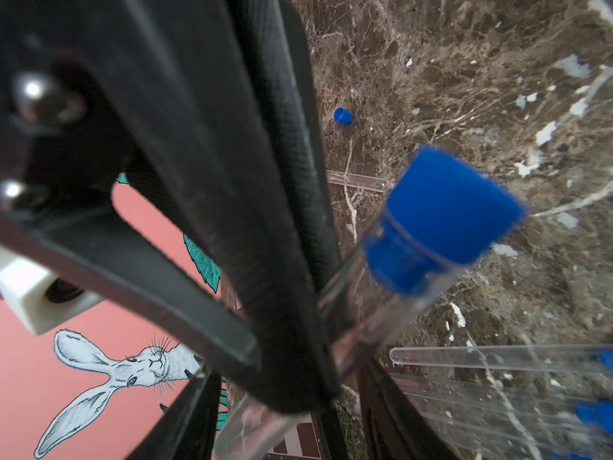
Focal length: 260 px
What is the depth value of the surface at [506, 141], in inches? Somewhere near 8.4 in.
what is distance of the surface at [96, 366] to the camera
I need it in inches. It's 16.9 in away.
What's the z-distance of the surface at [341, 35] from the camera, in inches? Close to 13.5 in.
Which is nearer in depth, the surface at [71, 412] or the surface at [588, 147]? Going with the surface at [588, 147].
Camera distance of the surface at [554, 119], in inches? Around 7.7 in.
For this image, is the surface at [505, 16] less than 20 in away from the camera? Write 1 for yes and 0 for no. 1
